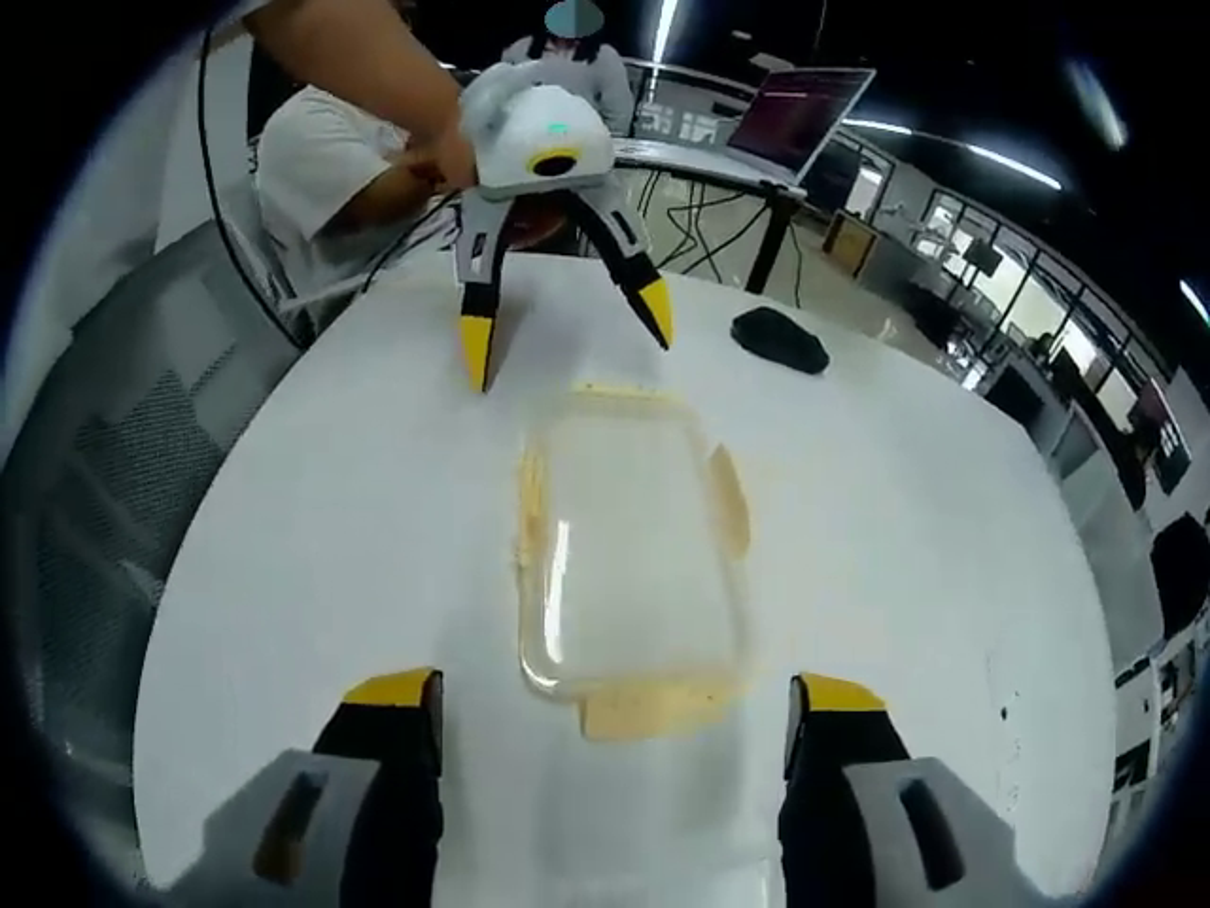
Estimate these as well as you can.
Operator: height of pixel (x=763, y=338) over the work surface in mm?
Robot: 18
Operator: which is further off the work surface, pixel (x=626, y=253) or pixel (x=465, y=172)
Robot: pixel (x=465, y=172)
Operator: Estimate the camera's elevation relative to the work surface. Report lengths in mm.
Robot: 174
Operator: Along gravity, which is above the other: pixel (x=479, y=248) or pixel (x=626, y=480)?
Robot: pixel (x=479, y=248)
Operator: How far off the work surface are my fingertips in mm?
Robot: 43
